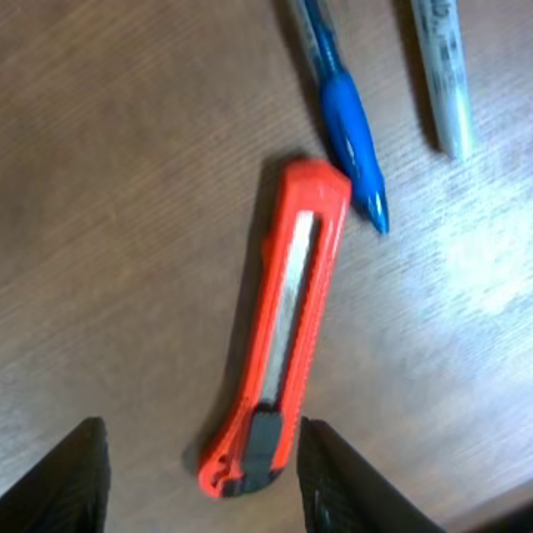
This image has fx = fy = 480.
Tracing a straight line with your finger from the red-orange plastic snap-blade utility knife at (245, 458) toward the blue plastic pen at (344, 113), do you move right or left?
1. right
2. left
1.
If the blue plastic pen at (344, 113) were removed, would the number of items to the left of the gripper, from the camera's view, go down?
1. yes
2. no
2.
